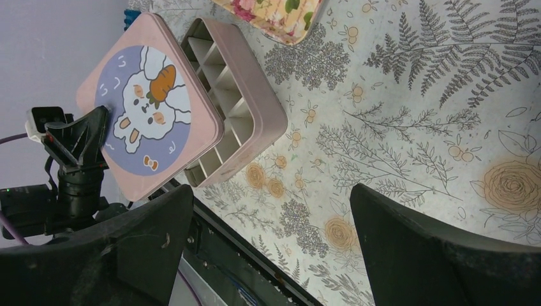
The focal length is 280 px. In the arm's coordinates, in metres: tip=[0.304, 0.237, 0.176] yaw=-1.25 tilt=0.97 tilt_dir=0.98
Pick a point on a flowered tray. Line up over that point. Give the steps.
Flowered tray: pixel (282, 17)
Going straight down, the gripper lands at: (387, 152)
Error right in the image ≈ -0.129 m
Error up in the image ≈ 0.153 m
Image right, in the arm's axes = (cos(yaw), sin(yaw)) = (cos(-1.25), sin(-1.25)) = (0.315, -0.949)
Image up, in the arm's axes = (-sin(yaw), cos(yaw)) = (0.949, 0.315)
Move = error right * image right + error up * image up = -0.129 * (0.315, -0.949) + 0.153 * (0.949, 0.315) = (0.105, 0.171) m
New position = tip + move = (0.304, 0.237) + (0.105, 0.171) = (0.409, 0.408) m
Distance to move = sqrt(0.105^2 + 0.171^2) = 0.201 m
Already lined up (within 0.02 m)? 0.201 >= 0.02, so no
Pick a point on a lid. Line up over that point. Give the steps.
Lid: pixel (166, 123)
Going straight down, the gripper lands at: (387, 152)
Error right in the image ≈ -0.219 m
Error up in the image ≈ 0.027 m
Image right, in the arm's axes = (cos(yaw), sin(yaw)) = (cos(-1.25), sin(-1.25)) = (0.315, -0.949)
Image up, in the arm's axes = (-sin(yaw), cos(yaw)) = (0.949, 0.315)
Move = error right * image right + error up * image up = -0.219 * (0.315, -0.949) + 0.027 * (0.949, 0.315) = (-0.043, 0.216) m
New position = tip + move = (0.304, 0.237) + (-0.043, 0.216) = (0.261, 0.453) m
Distance to move = sqrt((-0.043)^2 + 0.216^2) = 0.220 m
Already lined up (within 0.02 m)? 0.220 >= 0.02, so no
